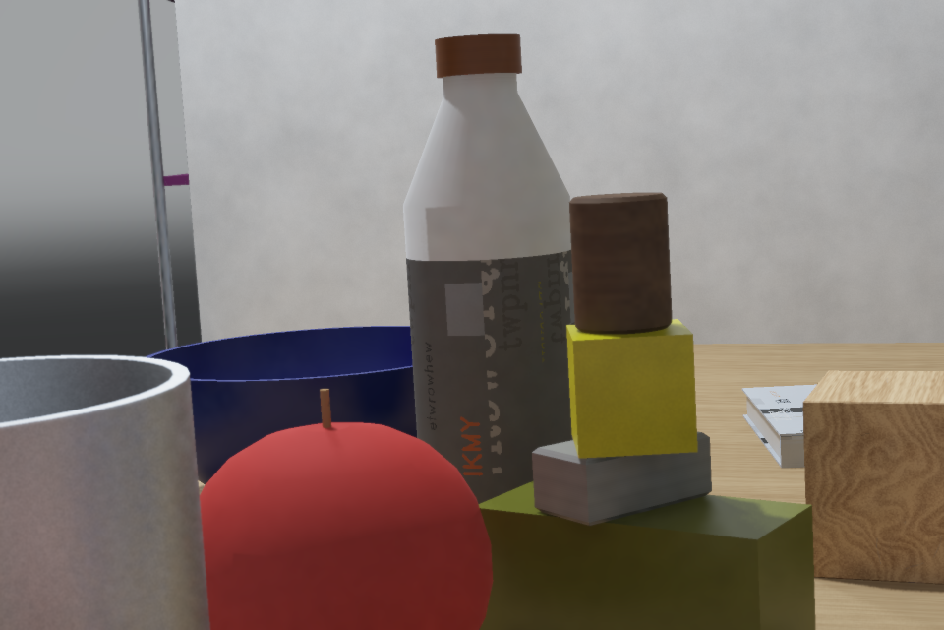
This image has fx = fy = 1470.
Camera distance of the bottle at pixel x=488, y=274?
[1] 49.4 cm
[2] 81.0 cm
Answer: 1
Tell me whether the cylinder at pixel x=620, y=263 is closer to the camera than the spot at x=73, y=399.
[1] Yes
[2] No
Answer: 2
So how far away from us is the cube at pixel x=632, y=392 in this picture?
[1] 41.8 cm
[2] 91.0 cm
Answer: 1
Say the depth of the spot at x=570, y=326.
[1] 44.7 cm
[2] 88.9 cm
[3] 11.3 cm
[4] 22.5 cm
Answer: 1
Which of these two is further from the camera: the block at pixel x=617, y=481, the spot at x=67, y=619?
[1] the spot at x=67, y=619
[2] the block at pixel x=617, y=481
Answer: 2
